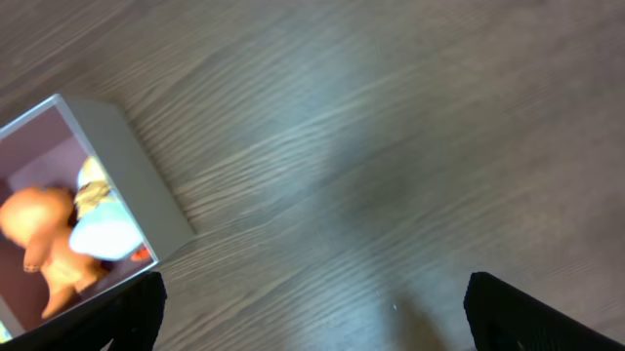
Lateral offset, tool tip to the orange dinosaur toy near (37, 209)? Reply in plain English.
That's 31.3 cm to the left.
How far in front of the end effector tip, along its axis, is the orange dinosaur toy near (37, 209)? Reply in plain English.
The orange dinosaur toy near (37, 209): 23.6 cm.
